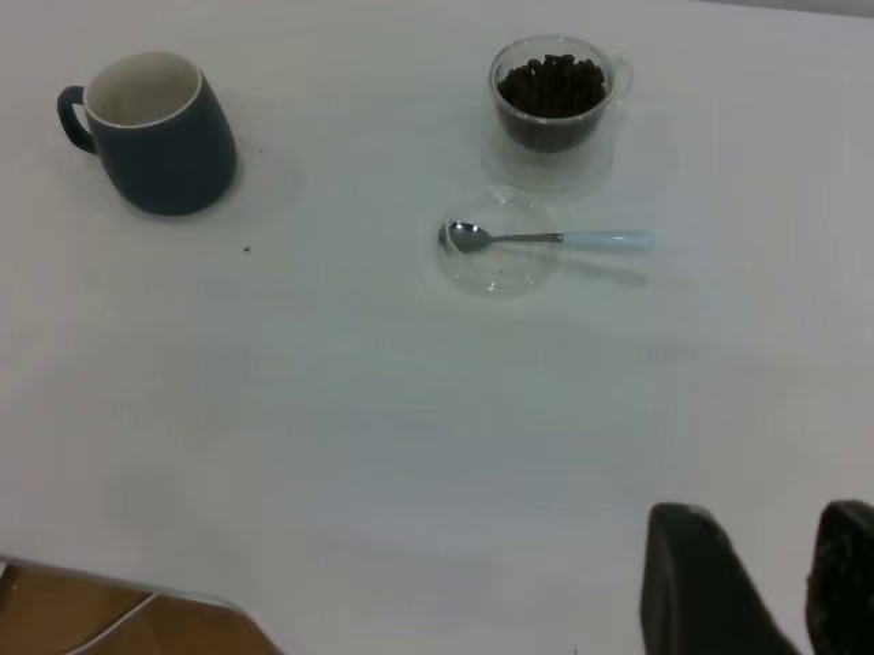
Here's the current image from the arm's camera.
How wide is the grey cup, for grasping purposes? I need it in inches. 3.5 inches
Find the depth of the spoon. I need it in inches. 22.9 inches
